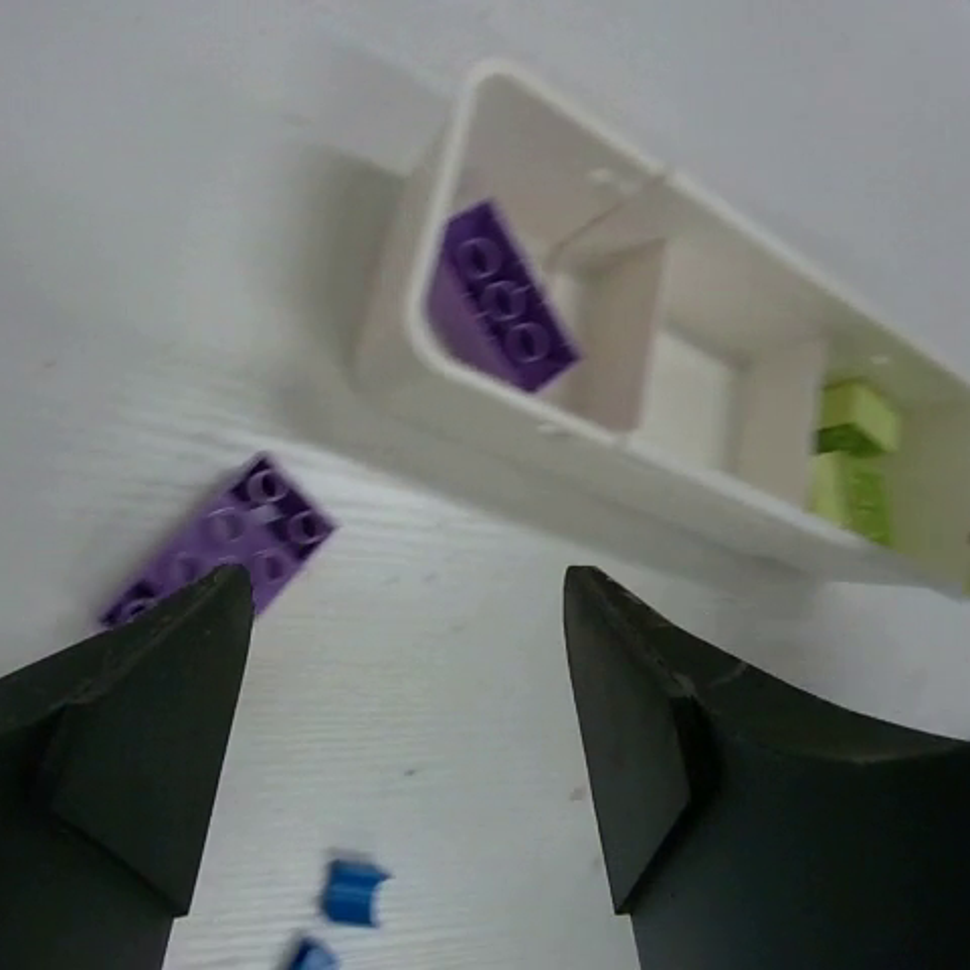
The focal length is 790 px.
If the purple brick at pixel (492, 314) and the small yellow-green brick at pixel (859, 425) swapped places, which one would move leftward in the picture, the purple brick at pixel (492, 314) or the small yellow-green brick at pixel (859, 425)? the small yellow-green brick
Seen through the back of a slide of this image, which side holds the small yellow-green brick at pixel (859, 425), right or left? left
